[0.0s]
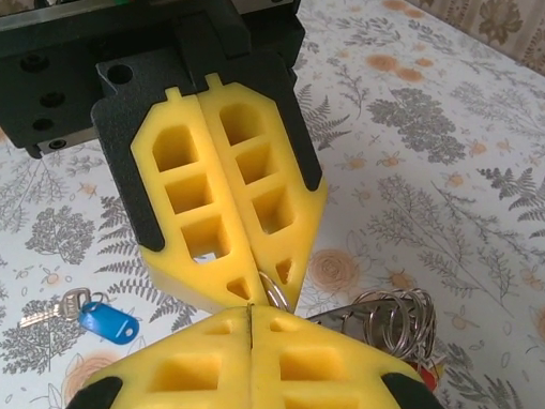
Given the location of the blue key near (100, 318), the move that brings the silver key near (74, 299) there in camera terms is 2.6 cm right, 0.9 cm down and 1.6 cm back.
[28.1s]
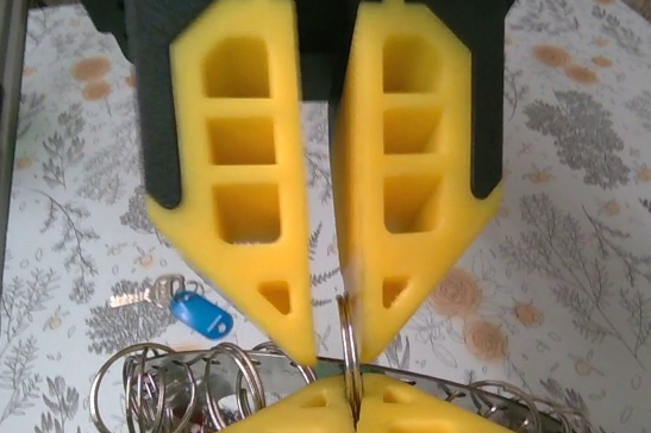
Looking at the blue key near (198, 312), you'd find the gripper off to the right in this shot.
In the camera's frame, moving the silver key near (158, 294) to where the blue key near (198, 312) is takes 3.2 cm right, 1.0 cm down and 1.2 cm back.
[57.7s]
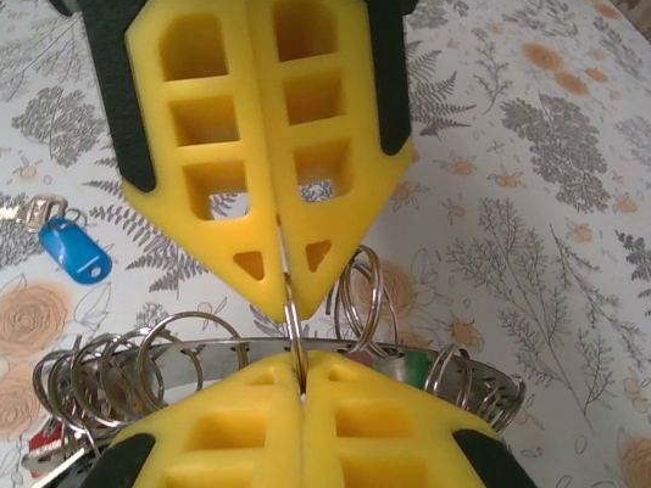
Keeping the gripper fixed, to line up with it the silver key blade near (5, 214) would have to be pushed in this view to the right.
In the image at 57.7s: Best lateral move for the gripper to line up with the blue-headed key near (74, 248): left.
